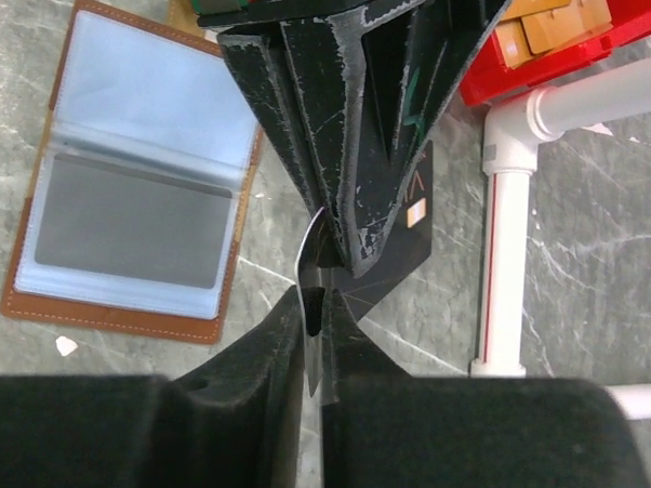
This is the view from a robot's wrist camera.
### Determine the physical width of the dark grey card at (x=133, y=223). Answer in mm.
54 mm.

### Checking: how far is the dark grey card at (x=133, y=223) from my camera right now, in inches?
9.4 in.

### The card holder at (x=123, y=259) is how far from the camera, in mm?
235 mm.

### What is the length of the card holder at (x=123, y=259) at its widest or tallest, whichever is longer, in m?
0.158 m.

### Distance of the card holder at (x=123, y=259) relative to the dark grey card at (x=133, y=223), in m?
0.019 m.

